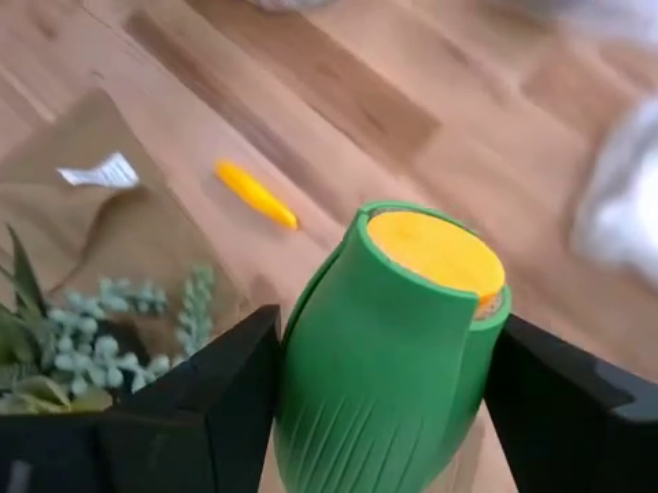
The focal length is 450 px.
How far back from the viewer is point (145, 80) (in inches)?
12.43

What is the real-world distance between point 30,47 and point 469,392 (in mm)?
402

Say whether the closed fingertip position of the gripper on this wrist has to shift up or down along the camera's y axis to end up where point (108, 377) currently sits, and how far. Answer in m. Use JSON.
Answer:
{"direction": "down", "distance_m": 0.046}

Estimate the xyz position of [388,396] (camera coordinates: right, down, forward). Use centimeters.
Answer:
(1.0, 2.6, 7.7)

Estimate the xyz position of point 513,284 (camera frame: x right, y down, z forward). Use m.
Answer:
(0.106, 0.022, 0.251)

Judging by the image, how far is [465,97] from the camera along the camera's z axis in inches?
10.59

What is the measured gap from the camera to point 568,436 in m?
0.066

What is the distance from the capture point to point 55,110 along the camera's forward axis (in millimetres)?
328

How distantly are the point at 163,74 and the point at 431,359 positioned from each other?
306 mm

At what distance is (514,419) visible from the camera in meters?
0.082

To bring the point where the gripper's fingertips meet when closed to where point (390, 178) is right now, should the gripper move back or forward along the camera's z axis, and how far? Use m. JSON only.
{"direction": "forward", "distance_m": 0.163}

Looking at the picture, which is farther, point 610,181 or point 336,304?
point 610,181

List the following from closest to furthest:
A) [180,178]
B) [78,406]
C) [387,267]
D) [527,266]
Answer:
[387,267]
[78,406]
[527,266]
[180,178]

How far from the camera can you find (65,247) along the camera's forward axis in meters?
0.300

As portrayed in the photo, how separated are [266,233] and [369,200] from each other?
0.068 m

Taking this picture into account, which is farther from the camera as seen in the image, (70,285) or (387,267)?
(70,285)

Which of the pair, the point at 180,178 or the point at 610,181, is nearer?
the point at 610,181

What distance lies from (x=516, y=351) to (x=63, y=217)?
0.300m

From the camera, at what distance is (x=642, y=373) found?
0.773ft

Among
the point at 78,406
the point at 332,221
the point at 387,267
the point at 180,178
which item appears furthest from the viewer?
the point at 180,178

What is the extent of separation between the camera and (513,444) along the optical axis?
0.274 feet

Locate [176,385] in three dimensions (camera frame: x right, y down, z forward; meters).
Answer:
(-0.023, 0.021, 0.067)

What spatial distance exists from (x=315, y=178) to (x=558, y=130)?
0.483 ft

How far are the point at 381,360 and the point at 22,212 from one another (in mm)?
320

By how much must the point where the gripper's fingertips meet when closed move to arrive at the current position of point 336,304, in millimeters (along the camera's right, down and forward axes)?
(-12, -8, -26)

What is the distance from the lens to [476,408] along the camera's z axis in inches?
3.49

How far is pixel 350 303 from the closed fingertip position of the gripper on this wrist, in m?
0.031
